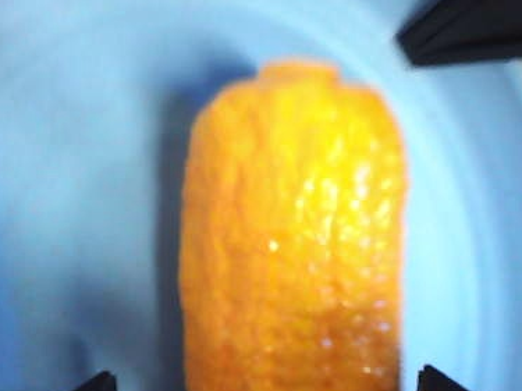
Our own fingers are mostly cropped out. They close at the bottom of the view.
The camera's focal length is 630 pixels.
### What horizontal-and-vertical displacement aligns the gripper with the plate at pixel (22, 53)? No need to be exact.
5 centimetres to the left; 6 centimetres up

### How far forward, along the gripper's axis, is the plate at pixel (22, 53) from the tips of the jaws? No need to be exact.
3 centimetres

